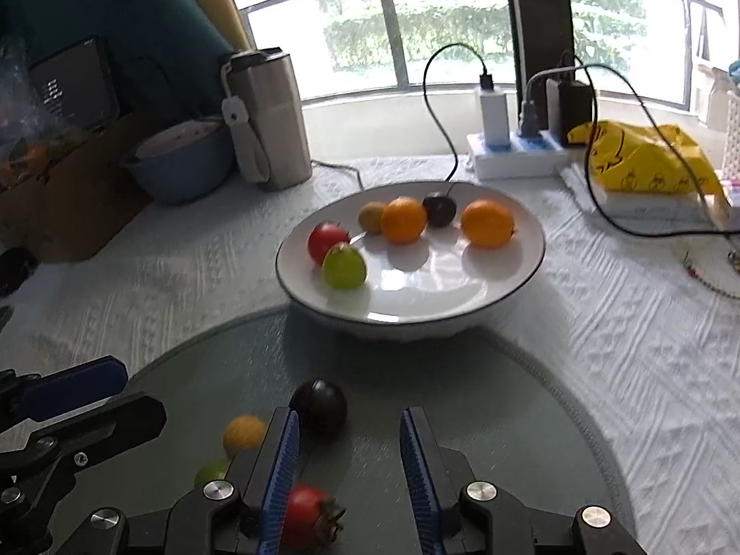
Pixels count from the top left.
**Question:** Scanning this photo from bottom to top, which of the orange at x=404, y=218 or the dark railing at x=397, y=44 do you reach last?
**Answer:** the dark railing

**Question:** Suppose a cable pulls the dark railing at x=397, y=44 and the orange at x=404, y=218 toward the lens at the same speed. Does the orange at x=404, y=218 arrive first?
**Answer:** yes

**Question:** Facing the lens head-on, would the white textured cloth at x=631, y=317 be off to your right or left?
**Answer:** left

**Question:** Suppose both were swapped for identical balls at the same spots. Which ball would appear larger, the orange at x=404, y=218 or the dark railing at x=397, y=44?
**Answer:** the orange

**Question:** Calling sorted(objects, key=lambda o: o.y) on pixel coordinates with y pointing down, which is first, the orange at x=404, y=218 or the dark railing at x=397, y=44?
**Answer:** the dark railing

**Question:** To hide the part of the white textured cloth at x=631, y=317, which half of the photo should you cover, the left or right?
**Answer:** right

